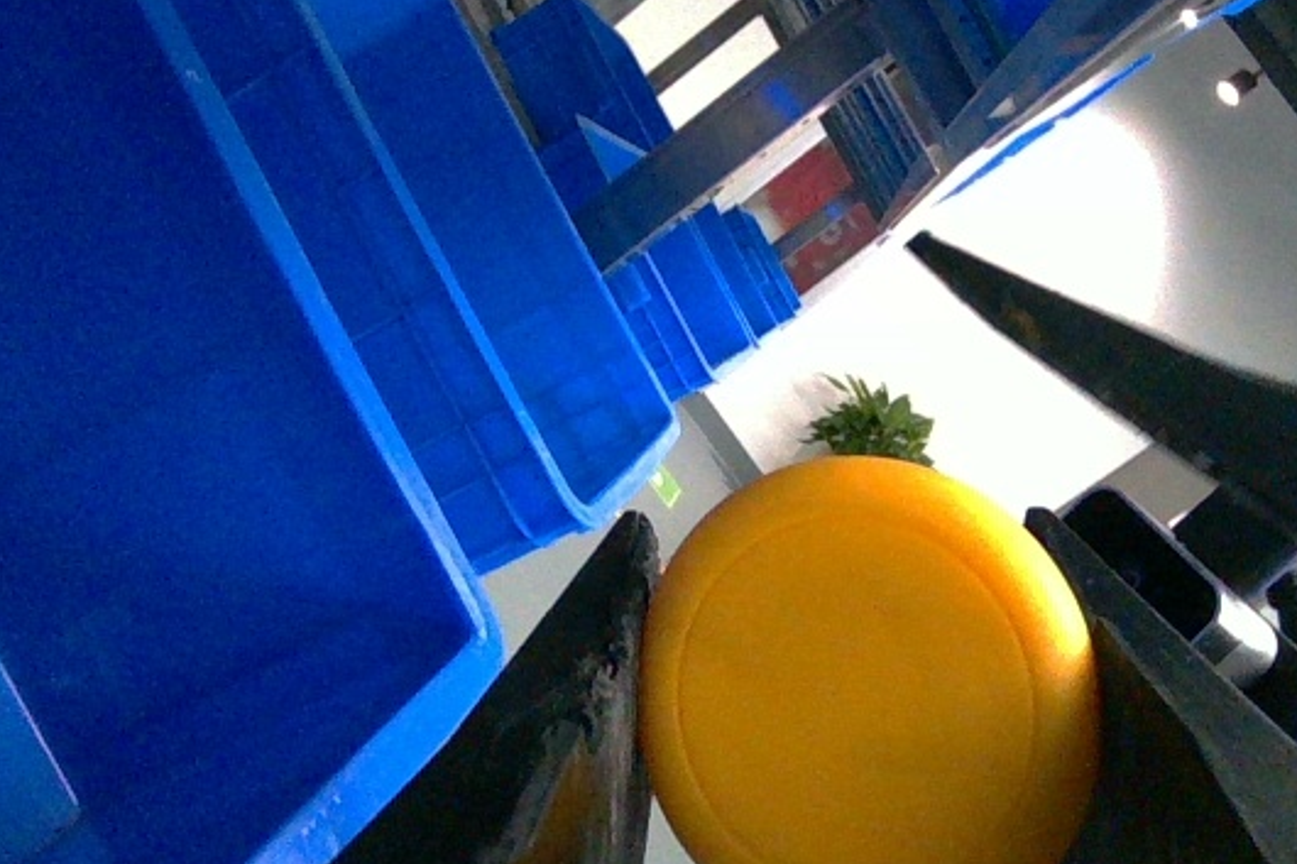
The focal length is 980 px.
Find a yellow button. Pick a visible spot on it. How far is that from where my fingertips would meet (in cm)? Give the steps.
Where the fingertips would meet: at (821, 538), depth ≈ 10.2 cm
Yellow button: at (872, 693), depth ≈ 7.7 cm
Forward = object depth − fingertip depth = 7.7 − 10.2 = -2.5 cm
Right of the fingertips ≈ 0.2 cm
Down from the fingertips ≈ 0.7 cm
Straight-line distance = √(forward² + right² + down²) = √((-2.5)² + 0.2² + 0.7²) = 2.6 cm
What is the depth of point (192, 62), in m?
0.324
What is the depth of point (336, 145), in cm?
46.9
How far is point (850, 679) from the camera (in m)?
0.078
